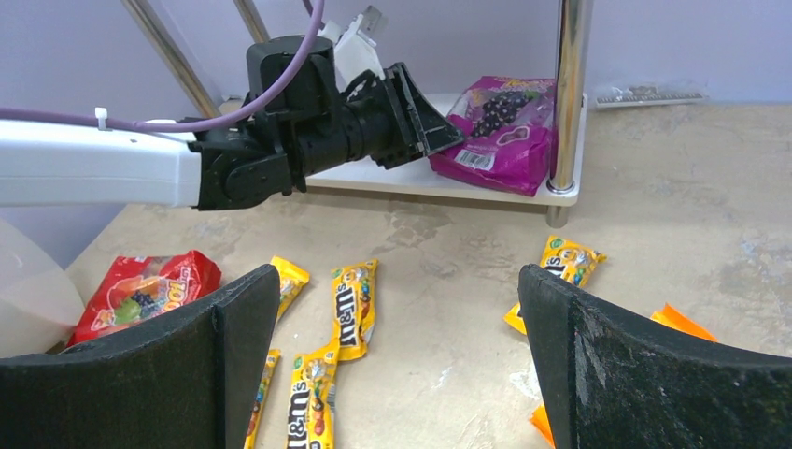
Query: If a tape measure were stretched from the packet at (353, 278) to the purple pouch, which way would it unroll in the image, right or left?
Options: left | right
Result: right
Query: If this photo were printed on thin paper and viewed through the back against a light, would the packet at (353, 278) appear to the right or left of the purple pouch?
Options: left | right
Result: right
